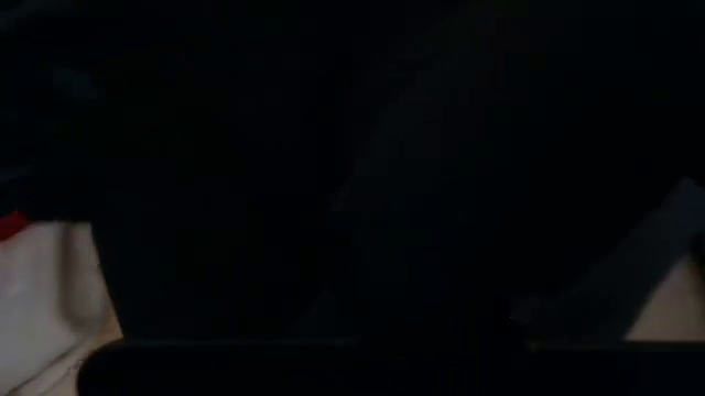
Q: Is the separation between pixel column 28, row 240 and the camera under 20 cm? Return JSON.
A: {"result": false}
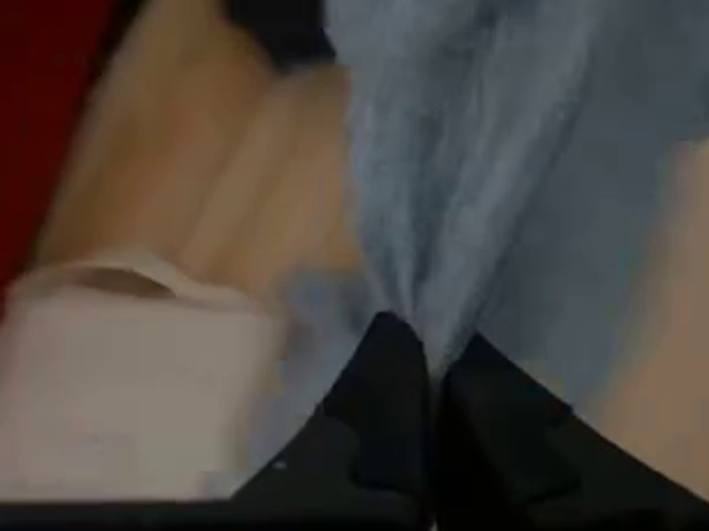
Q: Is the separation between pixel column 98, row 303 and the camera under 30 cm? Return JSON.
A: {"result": false}
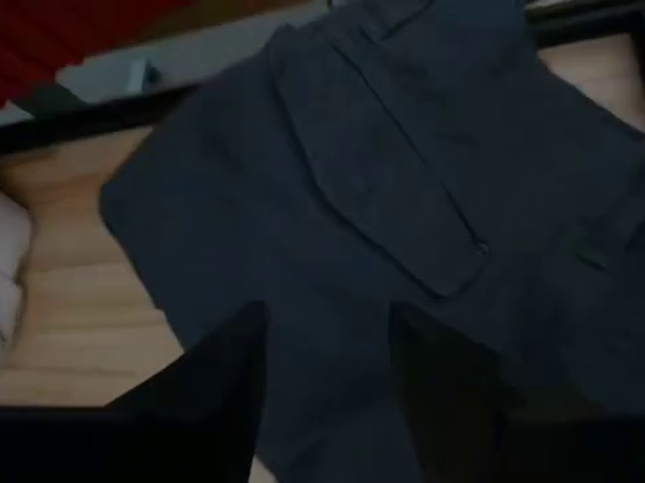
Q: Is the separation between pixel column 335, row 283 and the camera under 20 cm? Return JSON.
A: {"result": false}
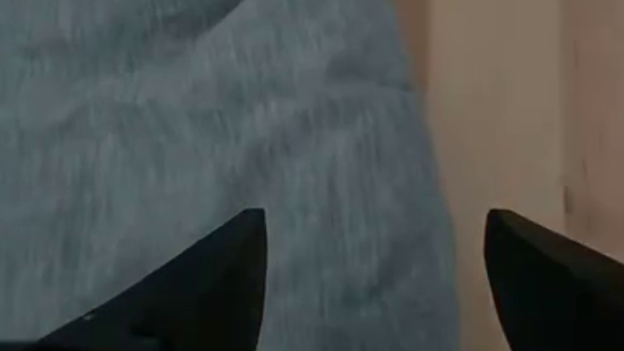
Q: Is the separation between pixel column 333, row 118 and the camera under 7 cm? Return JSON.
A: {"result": false}
